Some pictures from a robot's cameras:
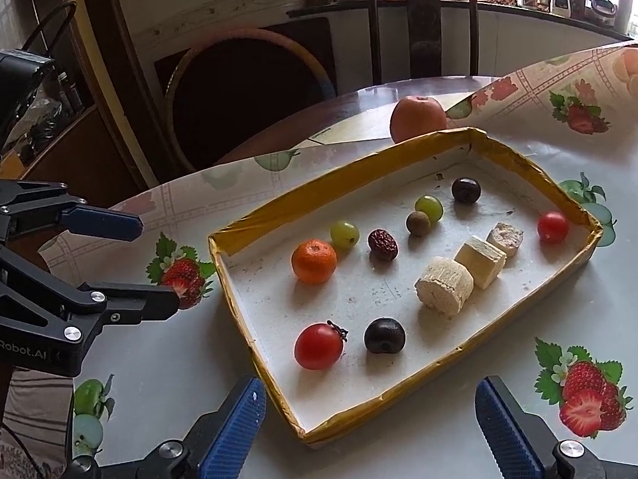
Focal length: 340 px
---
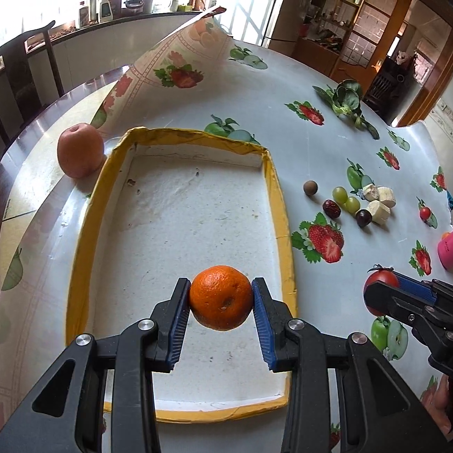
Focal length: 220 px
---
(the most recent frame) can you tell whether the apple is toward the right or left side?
left
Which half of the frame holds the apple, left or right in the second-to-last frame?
right
